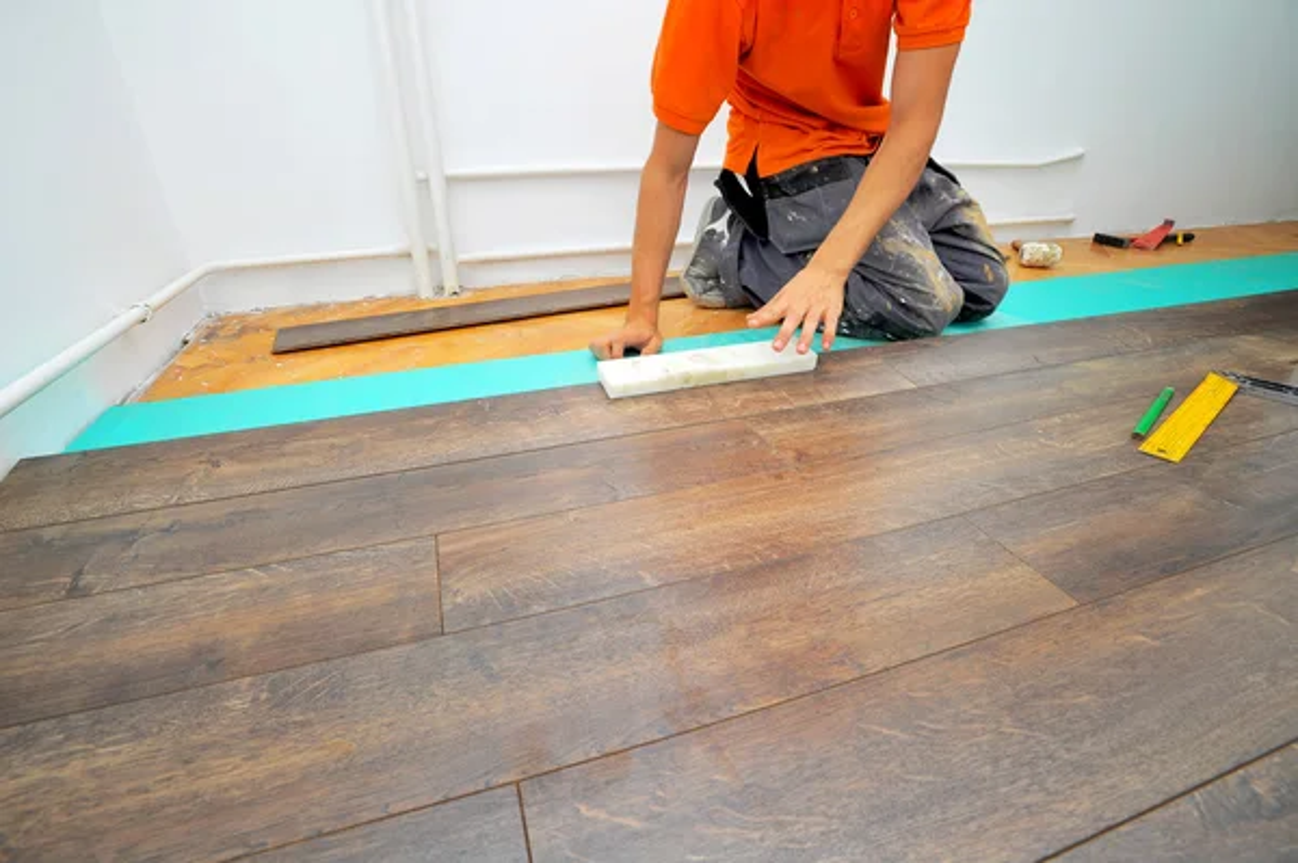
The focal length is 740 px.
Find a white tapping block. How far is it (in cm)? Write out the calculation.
Pixel: (699, 368)
Edges: (600, 379), (816, 355)
Span in the image = sqrt((816 - 600)**2 + (379 - 355)**2) = 217 px
True span ~ 34.2 cm
Distance from the camera = focal length * true span / span in the image = 740 * 34.2 / 217 = 116.6 cm
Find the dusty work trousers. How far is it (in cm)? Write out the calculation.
Pixel: (894, 264)
Edges: (727, 221), (1009, 277)
Span in the image = sqrt((1009 - 727)**2 + (277 - 221)**2) = 288 px
True span ~ 57.9 cm
Distance from the camera = focal length * true span / span in the image = 740 * 57.9 / 288 = 148.8 cm
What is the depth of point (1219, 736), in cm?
64.1
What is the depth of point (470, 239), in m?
1.91
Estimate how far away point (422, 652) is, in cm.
70.4
